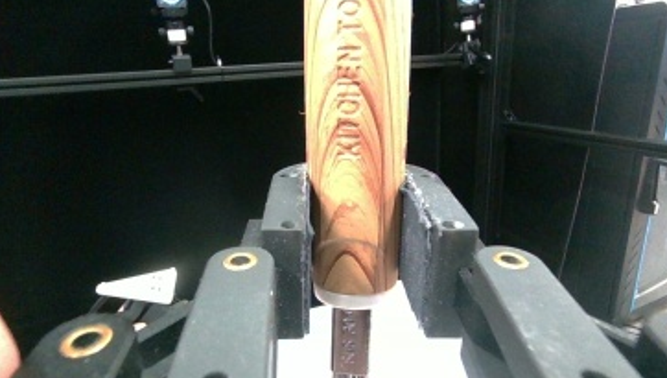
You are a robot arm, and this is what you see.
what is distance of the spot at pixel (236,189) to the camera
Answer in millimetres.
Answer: 1212 millimetres
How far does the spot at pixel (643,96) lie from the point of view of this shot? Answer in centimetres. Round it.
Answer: 116 centimetres
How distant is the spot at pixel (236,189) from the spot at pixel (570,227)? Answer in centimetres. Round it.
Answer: 109 centimetres
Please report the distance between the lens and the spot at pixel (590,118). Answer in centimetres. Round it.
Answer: 117 centimetres
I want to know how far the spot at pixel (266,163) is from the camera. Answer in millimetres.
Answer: 1228 millimetres
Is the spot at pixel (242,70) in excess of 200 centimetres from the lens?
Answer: No
